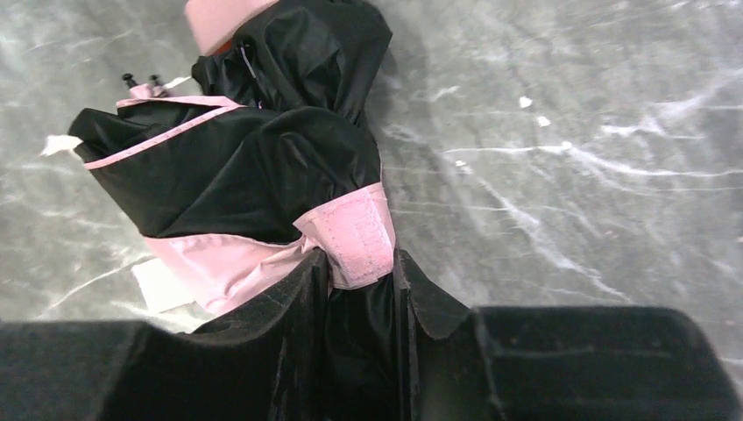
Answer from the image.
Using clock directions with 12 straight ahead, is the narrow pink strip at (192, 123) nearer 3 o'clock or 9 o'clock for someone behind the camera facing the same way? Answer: 9 o'clock.
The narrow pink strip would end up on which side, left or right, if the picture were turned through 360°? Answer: Left.
